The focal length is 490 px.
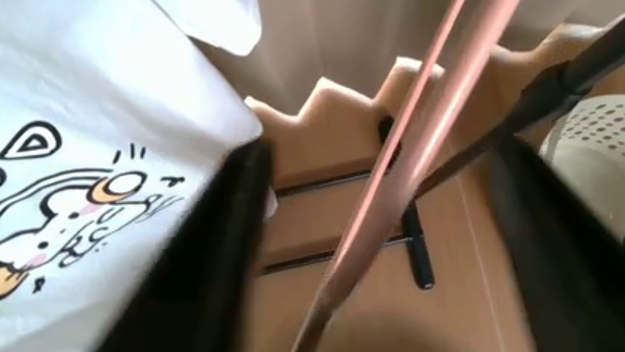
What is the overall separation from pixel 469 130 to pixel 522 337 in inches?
19.39

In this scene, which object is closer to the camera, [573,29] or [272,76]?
[272,76]

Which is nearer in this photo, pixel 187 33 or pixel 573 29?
pixel 187 33

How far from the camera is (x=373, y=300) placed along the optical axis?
3.607ft

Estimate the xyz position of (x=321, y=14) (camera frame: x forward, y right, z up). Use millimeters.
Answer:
(804, 19, 268)

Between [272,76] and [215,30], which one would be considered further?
[272,76]

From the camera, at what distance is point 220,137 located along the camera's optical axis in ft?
2.002

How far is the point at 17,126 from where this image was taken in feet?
0.985

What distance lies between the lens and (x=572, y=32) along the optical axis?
112.6 cm

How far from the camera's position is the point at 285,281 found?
1.110 m

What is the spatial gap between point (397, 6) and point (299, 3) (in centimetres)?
15.6

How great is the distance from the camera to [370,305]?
3.603ft

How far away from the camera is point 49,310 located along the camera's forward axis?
0.492 meters

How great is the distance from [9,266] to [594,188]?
1115 mm

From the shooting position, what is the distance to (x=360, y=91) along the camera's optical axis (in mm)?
1135

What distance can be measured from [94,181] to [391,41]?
0.634m

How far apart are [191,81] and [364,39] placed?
463mm

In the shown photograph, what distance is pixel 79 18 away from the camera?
31.5cm

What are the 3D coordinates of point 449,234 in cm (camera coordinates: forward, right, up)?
(111.5, 32.6, -13.8)

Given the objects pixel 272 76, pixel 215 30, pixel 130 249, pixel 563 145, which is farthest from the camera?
pixel 563 145

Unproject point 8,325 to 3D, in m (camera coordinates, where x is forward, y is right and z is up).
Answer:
(0.429, -0.256, -0.127)

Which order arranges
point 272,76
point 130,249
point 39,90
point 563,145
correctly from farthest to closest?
point 563,145
point 272,76
point 130,249
point 39,90

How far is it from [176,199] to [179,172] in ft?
0.195
